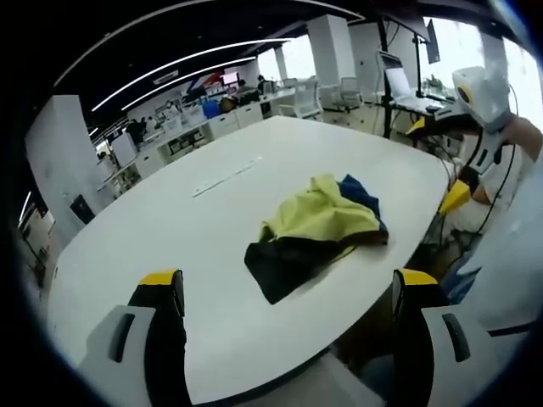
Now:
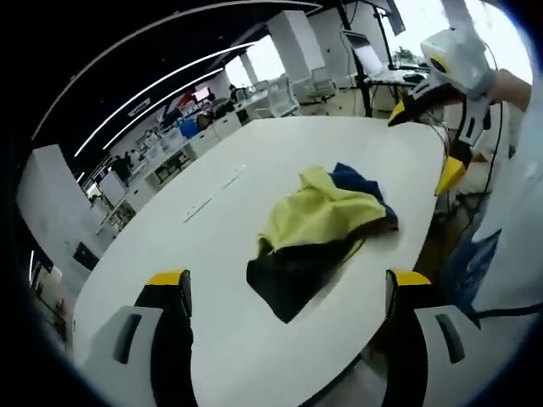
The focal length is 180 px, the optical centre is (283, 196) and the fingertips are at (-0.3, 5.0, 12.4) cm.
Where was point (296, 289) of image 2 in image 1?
[289, 276]
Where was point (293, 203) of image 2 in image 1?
[301, 202]
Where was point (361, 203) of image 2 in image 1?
[359, 213]
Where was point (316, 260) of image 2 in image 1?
[311, 254]
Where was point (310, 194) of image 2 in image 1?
[317, 197]
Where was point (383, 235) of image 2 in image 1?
[374, 246]
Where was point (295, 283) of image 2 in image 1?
[290, 270]
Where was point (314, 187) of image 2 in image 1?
[322, 191]
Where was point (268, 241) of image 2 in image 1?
[271, 229]
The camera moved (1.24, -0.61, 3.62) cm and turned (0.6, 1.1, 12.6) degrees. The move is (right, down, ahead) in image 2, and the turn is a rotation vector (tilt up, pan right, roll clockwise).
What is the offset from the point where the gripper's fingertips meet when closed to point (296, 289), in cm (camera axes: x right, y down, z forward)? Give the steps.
Same point in image 1: (289, 276)
Lens distortion: too large to triangulate
Depth by eye ~ 23.7 cm
Right of the camera ~ 1.8 cm
Down from the camera ~ 13.5 cm
From the fingertips = (right, down, depth) - fingertips = (1.8, 13.5, 23.7) - (-0.3, 5.0, 12.4) = (2.1, 8.5, 11.3) cm
Would closing now pinch that exact spot? no
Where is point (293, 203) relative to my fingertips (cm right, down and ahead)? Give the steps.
Same point in image 1: (301, 202)
Lens distortion: small
Without the rotation = (301, 202) rotated by (-0.6, -1.1, -12.6) degrees = (299, 200)
Shift in x = 299 - 293 = 6 px, too small to triangulate
Depth by eye ~ 33.6 cm
Right of the camera ~ 1.7 cm
Down from the camera ~ 1.3 cm
From the fingertips = (right, down, depth) - fingertips = (1.7, 1.3, 33.6) - (-0.3, 5.0, 12.4) = (2.0, -3.7, 21.2) cm
Would closing now pinch that exact spot? no
